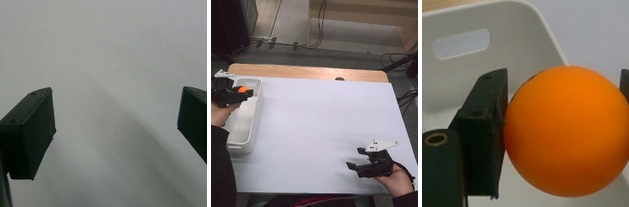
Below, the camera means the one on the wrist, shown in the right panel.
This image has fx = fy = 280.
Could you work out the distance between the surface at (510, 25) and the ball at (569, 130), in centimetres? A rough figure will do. about 13 centimetres
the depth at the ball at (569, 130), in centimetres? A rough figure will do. about 8 centimetres
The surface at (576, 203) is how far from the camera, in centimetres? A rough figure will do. about 21 centimetres
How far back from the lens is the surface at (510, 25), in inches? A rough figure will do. about 8 inches
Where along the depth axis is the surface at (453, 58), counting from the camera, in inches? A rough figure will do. about 8 inches
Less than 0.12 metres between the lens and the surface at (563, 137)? yes
